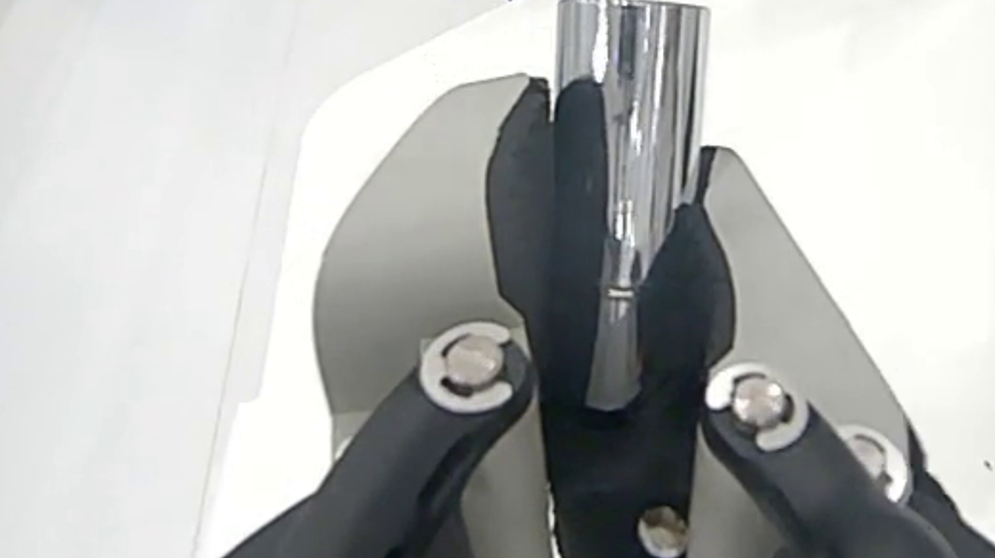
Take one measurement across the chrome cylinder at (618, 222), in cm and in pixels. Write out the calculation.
Physical size ≈ 4.9 cm
Opposite edges: (606, 406), (634, 2)
Size in the image = √((634 - 606)² + (406 - 2)²) = 405 px
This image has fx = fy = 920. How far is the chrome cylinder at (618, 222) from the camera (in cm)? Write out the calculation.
Distance = focal length · physical size / size in the image = 920 · 4.9 / 405 = 11.1 cm
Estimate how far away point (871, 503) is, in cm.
8.0
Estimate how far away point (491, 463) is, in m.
0.081
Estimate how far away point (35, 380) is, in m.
1.743
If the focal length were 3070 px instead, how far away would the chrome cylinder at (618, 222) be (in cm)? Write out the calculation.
Distance = focal length · physical size / size in the image = 3070 · 4.9 / 405 = 37.1 cm
